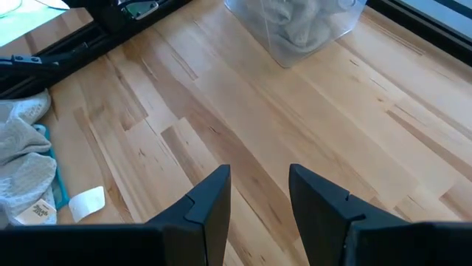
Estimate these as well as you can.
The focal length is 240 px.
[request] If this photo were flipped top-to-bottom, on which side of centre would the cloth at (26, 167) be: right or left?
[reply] Left
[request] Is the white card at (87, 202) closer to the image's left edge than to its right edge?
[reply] Yes
